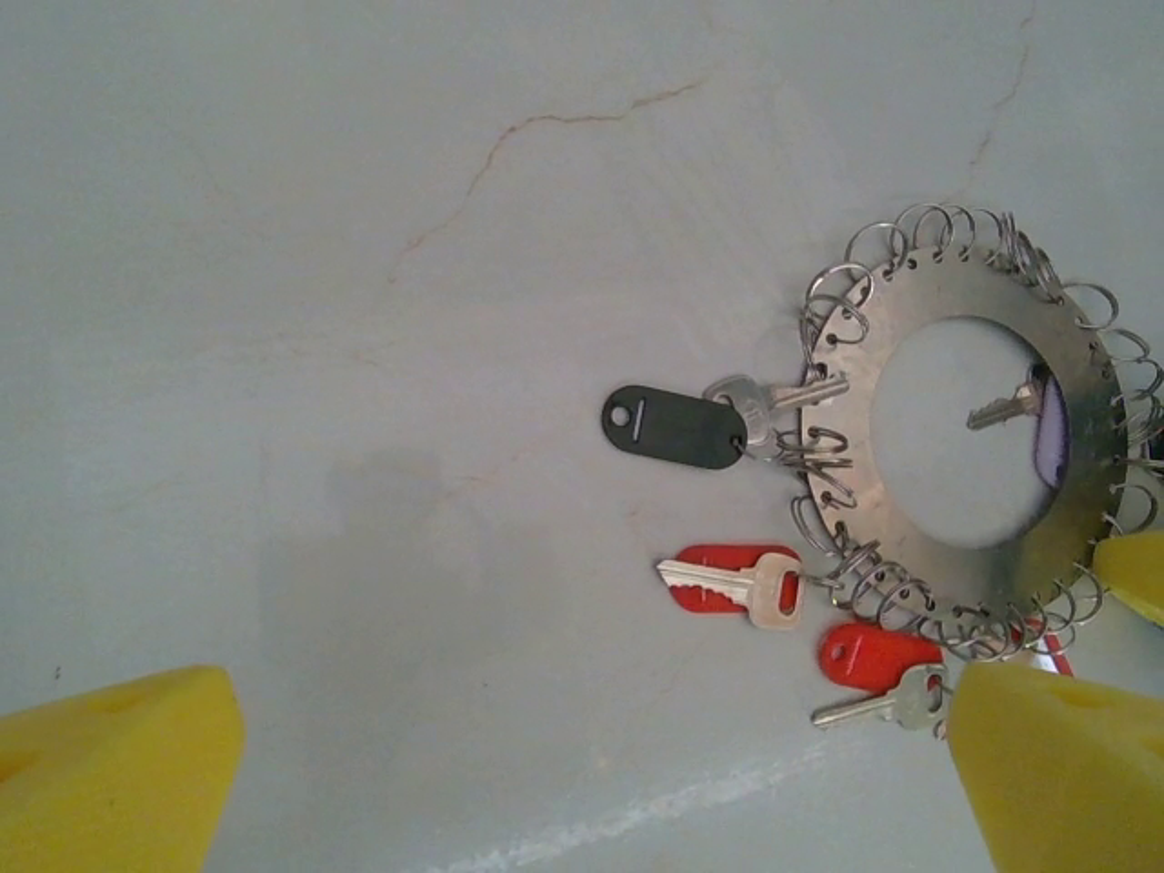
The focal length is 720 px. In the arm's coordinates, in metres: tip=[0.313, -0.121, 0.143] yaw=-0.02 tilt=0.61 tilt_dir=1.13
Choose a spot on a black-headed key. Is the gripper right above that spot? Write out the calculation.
Black-headed key: at (673, 428)
Going straight down, the gripper lands at: (476, 595)
Error right in the image: about 0.062 m
Error up in the image: about 0.051 m
Image right, in the arm's axes = (cos(yaw), sin(yaw)) = (cos(-0.02), sin(-0.02)) = (1.000, -0.020)
Image up, in the arm's axes = (-sin(yaw), cos(yaw)) = (0.020, 1.000)
Move = error right * image right + error up * image up = 0.062 * (1.000, -0.020) + 0.051 * (0.020, 1.000) = (0.063, 0.050) m
Goal = tip + move = (0.313, -0.121) + (0.063, 0.050) = (0.376, -0.071) m
Length of the move = sqrt(0.063^2 + 0.050^2) = 0.080 m
Lined up (within 0.02 m)? 0.080 >= 0.02, so no
